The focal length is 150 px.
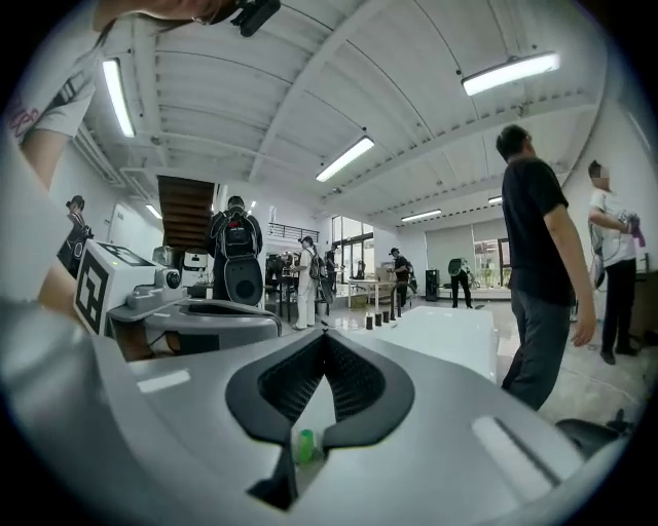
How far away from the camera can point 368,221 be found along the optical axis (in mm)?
4698

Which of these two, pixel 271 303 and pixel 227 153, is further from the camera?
pixel 271 303

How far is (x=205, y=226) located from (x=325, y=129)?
3479mm

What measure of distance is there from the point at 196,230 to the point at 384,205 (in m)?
4.930

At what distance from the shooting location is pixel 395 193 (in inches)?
131.00

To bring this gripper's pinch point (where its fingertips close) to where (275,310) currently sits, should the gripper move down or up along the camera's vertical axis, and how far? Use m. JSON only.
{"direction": "down", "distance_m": 1.011}

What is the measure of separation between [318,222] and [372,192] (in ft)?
9.605

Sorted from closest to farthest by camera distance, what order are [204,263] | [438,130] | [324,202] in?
[438,130] < [204,263] < [324,202]

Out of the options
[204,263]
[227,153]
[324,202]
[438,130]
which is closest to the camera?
[438,130]

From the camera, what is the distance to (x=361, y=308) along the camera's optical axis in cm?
375.9

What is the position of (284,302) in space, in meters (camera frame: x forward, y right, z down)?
(3.060, -0.892, 0.915)

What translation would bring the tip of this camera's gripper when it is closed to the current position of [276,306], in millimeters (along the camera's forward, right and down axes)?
(2865, -1035, 929)

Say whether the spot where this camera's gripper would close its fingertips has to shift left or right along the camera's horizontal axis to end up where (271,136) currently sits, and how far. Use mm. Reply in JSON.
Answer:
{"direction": "left", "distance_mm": 709}

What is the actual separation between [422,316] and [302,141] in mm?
2604

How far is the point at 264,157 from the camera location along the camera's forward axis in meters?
1.987

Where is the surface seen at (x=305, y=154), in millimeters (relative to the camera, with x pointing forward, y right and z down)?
(2219, -350, -1676)

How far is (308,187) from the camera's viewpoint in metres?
3.245

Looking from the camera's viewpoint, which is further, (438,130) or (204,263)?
(204,263)

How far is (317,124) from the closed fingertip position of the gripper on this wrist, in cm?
235.9

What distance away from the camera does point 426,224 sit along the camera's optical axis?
4.626 metres

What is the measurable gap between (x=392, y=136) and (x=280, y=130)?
1551 mm

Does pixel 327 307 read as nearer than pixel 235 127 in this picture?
No

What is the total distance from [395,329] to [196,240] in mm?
4519

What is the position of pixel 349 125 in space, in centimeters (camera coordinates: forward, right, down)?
(164.4, 27.9, -172.4)

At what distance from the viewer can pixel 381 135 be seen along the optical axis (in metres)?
1.748

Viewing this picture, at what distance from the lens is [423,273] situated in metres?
4.653

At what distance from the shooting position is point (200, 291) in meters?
2.655
